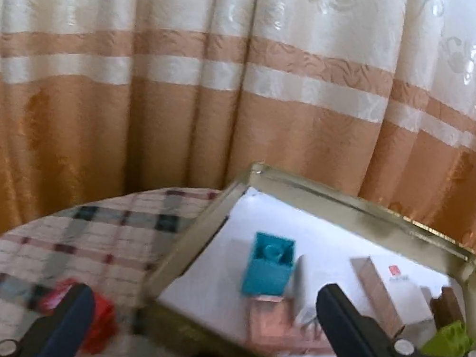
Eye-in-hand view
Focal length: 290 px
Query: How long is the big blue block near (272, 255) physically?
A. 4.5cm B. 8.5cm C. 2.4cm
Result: A
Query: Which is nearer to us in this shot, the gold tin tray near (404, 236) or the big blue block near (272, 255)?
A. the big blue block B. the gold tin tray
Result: A
